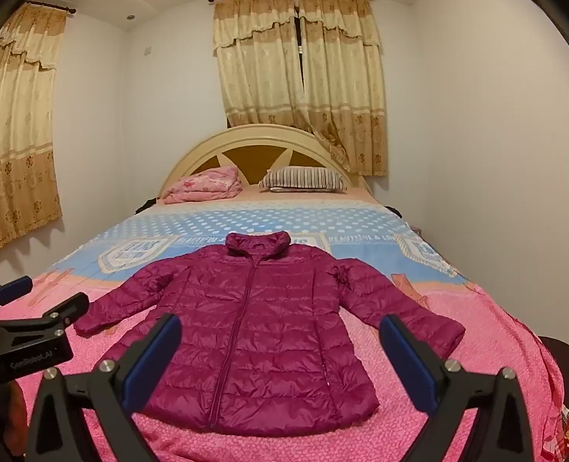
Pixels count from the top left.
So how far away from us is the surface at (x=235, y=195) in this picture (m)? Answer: ~1.665 meters
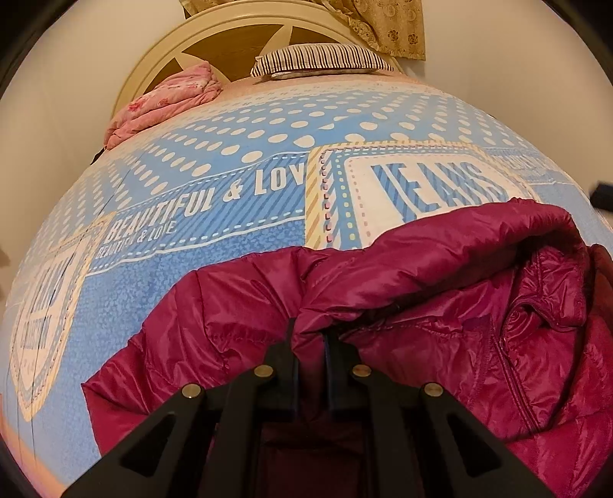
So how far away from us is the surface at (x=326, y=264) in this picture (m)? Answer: ~0.125 meters
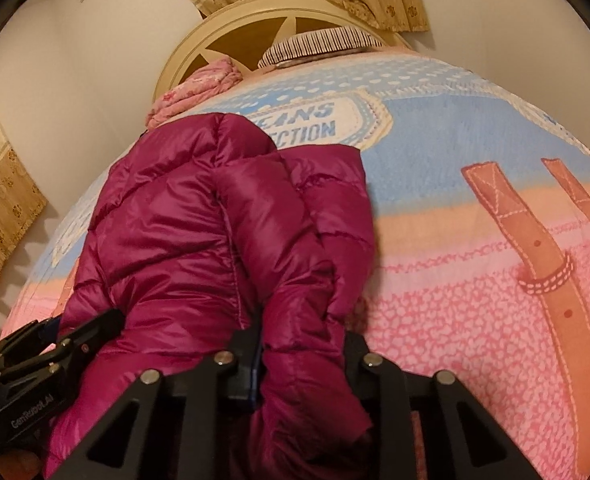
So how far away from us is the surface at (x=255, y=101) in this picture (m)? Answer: ~0.570 meters
